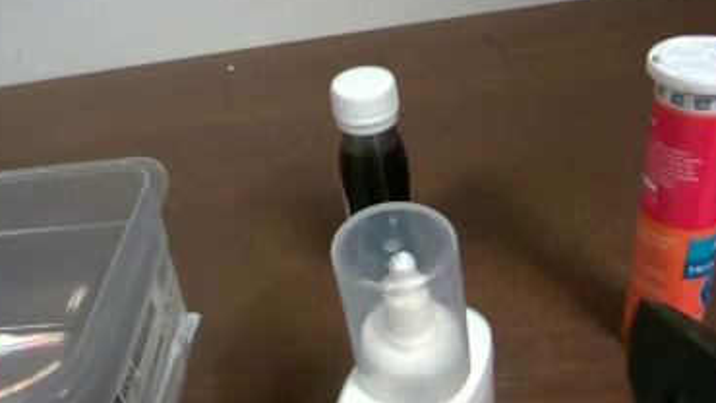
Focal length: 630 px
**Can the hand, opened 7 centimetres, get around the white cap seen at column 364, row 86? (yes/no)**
Yes

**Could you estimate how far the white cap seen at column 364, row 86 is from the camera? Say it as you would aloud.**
Twenty-nine centimetres

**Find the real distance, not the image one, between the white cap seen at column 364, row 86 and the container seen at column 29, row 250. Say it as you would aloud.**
Nineteen centimetres

